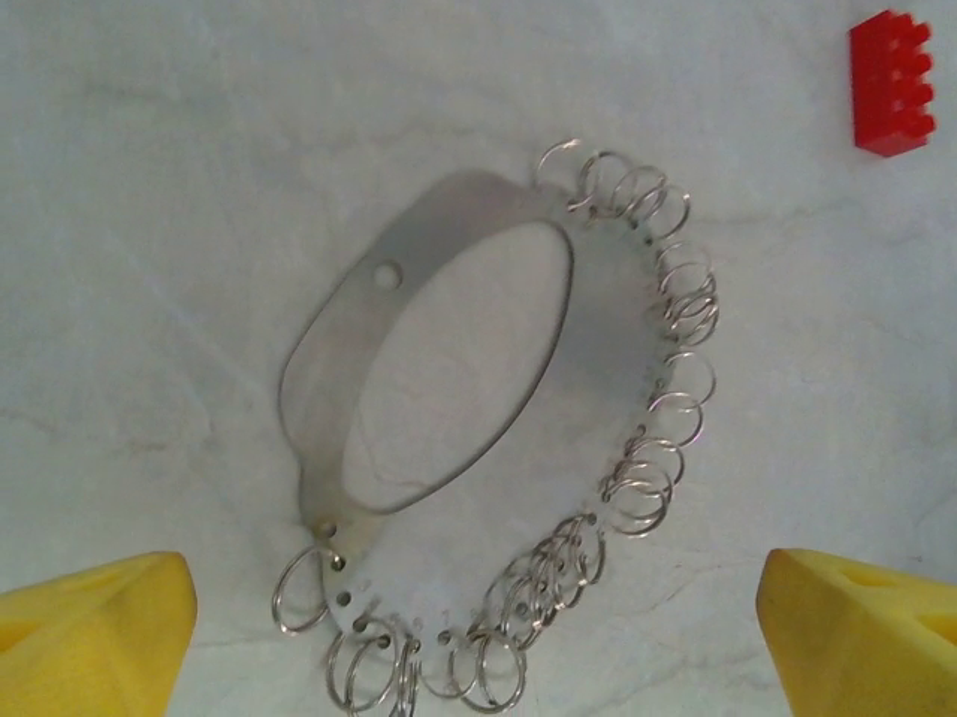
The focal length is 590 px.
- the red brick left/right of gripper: Right
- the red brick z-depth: 29 centimetres
